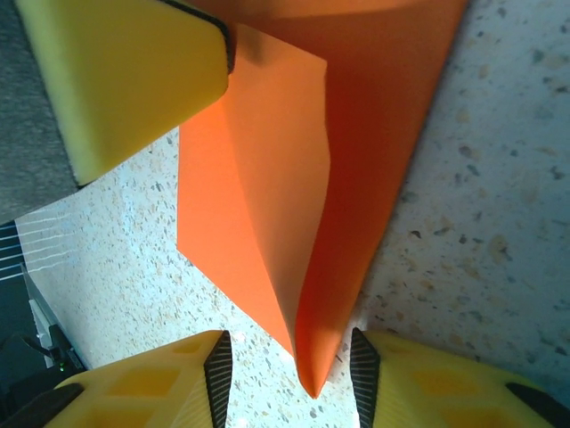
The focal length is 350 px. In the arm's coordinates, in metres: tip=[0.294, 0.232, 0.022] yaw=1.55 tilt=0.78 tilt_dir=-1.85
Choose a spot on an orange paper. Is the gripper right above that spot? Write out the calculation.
Orange paper: at (294, 164)
Spot straight below the gripper: (322, 326)
Error right in the picture ≈ -0.011 m
Error up in the picture ≈ 0.047 m
Picture right, in the arm's axes = (cos(yaw), sin(yaw)) = (cos(1.55), sin(1.55)) = (0.021, 1.000)
Picture up, in the arm's axes = (-sin(yaw), cos(yaw)) = (-1.000, 0.021)
Move = error right · picture right + error up · picture up = -0.011 · (0.021, 1.000) + 0.047 · (-1.000, 0.021) = (-0.047, -0.010) m
Target = tip + move = (0.294, 0.232) + (-0.047, -0.010) = (0.247, 0.222) m
Length of the move = √((-0.047)² + (-0.010)²) = 0.048 m
Lined up (within 0.02 m)? 0.048 ≥ 0.02, so no
